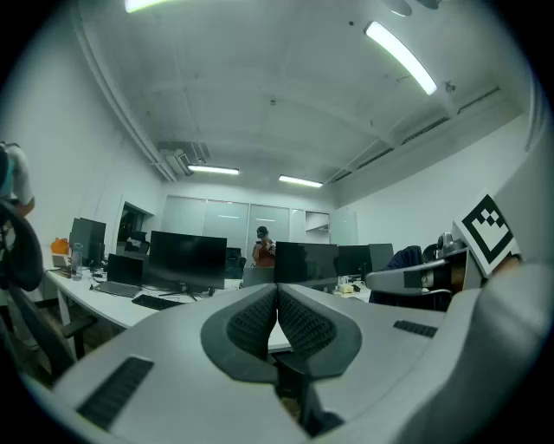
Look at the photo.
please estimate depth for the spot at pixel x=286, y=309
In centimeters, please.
Around 9.2 cm.
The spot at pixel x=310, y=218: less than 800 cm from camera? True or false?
True
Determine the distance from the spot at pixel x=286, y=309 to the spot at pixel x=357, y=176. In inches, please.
My estimate is 192.2 in.
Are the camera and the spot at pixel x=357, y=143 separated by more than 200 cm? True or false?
True
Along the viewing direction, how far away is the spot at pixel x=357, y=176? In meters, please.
Looks like 3.864 m.
